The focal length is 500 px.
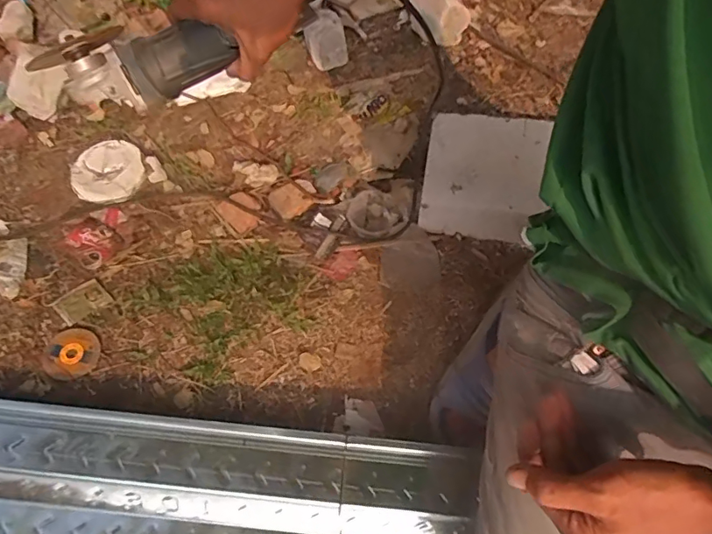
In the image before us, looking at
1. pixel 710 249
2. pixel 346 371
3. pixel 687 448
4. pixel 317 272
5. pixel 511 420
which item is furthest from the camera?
pixel 317 272

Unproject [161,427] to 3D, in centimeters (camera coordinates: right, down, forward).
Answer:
(-25.1, 20.7, 62.6)

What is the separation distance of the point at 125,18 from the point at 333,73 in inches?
18.32

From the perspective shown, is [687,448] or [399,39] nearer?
[687,448]

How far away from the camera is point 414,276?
836 mm

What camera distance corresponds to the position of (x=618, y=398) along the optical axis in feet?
1.42

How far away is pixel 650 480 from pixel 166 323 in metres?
0.64

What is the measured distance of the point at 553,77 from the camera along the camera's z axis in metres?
1.10

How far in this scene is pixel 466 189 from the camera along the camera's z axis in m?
0.82

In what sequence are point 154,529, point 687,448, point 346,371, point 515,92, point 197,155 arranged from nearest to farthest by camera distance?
point 687,448 < point 154,529 < point 346,371 < point 197,155 < point 515,92

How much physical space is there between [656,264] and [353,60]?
88.5cm

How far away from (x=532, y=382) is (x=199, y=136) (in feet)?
2.55

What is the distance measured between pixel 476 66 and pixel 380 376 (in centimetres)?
74.2

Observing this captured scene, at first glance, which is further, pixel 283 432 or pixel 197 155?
pixel 197 155

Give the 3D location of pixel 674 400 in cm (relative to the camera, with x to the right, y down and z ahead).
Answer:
(24.8, 10.4, 39.4)

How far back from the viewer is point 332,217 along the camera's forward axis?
89.2cm

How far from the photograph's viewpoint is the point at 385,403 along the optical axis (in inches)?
28.72

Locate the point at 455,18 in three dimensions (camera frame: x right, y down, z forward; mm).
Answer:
(211, -527, 1084)

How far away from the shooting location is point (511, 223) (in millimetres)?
813

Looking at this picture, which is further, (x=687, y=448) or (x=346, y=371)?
(x=346, y=371)

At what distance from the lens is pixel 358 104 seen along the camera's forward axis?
101.2 cm

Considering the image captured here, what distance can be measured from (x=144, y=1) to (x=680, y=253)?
118.8 cm

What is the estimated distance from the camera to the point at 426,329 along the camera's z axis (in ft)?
2.59
